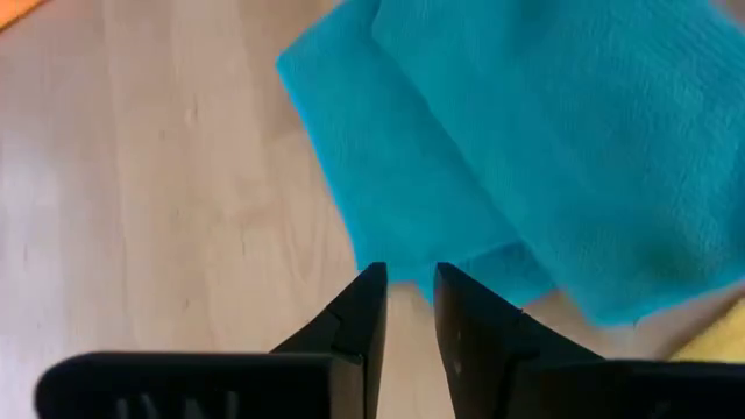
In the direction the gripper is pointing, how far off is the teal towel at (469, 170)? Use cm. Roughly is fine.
~5 centimetres
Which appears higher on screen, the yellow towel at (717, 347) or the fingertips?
The fingertips
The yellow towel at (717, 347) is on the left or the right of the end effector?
Right
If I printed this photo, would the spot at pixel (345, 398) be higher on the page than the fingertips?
No
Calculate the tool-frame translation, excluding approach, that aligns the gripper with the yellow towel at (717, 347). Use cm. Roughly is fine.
10 centimetres right, 3 centimetres down
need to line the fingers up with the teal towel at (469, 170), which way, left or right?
Right
